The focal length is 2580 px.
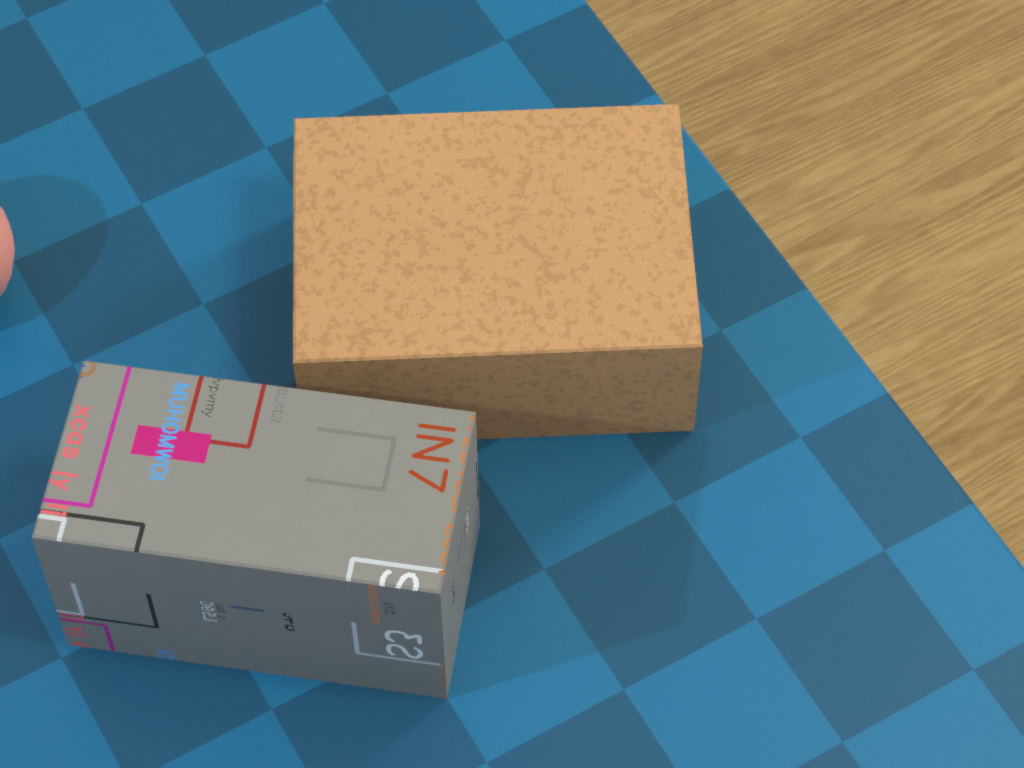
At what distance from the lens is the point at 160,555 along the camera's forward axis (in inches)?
30.51

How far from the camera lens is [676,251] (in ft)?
2.810

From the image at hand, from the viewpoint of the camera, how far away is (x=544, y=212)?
865mm

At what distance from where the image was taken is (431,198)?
869 millimetres

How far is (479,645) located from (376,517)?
0.263 feet

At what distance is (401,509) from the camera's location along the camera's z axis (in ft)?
2.566

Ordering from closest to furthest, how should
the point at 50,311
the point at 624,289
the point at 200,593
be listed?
the point at 200,593 < the point at 624,289 < the point at 50,311

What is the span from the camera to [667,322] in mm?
841

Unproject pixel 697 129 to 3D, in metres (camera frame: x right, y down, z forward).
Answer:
(0.146, -0.200, 2.025)

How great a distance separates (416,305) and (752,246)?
14.3cm

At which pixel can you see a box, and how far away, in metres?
(262, 527), 0.779 metres

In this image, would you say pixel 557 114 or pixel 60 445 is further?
pixel 557 114

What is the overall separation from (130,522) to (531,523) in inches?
5.82

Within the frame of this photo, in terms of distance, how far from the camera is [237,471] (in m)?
0.790

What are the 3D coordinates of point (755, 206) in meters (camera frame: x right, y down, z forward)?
(0.187, -0.137, 1.984)

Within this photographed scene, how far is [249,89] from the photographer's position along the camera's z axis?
963mm

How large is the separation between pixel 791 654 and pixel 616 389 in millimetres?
105

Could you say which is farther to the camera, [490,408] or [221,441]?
[490,408]
